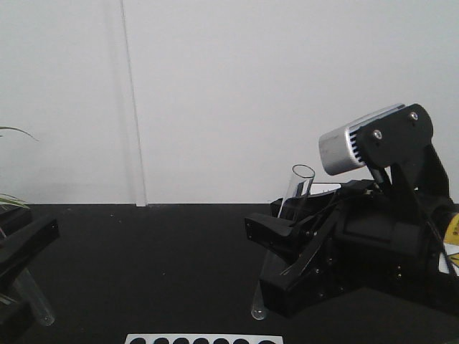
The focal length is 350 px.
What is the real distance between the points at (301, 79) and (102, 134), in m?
0.528
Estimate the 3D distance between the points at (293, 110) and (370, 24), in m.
0.259
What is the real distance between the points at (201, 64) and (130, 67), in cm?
17.2
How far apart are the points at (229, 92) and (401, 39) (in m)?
0.419
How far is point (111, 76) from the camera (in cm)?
85.9
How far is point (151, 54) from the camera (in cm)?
83.7
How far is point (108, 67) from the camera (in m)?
0.855
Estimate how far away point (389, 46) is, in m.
0.830
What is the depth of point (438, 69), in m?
0.842
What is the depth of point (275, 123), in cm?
90.5
